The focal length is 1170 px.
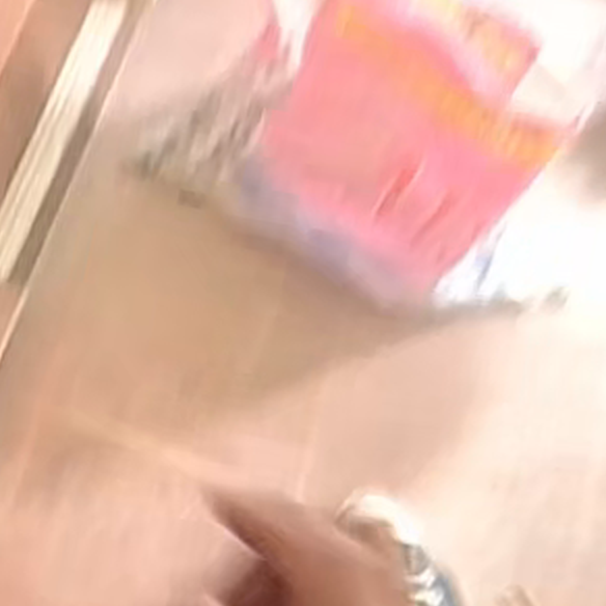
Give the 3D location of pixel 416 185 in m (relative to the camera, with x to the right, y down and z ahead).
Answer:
(0.097, -0.100, 1.004)

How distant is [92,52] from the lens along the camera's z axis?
3.950ft

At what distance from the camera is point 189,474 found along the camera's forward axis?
1.037m

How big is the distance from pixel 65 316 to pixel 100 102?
9.53 inches

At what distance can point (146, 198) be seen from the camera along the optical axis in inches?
45.51

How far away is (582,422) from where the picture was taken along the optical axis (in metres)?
1.040

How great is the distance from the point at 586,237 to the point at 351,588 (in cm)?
85.7

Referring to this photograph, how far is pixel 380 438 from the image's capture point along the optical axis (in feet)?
3.416

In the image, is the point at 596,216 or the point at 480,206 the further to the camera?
the point at 596,216

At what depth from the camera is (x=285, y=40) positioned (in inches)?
43.22

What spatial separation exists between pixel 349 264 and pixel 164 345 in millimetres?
187

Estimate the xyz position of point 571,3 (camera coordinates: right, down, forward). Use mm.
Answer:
(294, -326, 1289)

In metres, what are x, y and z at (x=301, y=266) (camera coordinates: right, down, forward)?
(-0.001, -0.034, 1.122)

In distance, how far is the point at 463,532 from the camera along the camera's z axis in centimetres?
100.3

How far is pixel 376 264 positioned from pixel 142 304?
0.742 ft

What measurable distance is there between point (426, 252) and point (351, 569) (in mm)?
729

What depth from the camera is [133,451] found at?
104.8 cm

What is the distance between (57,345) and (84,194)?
6.45 inches

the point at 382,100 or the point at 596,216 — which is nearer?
the point at 382,100

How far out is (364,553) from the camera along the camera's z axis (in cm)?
31.7
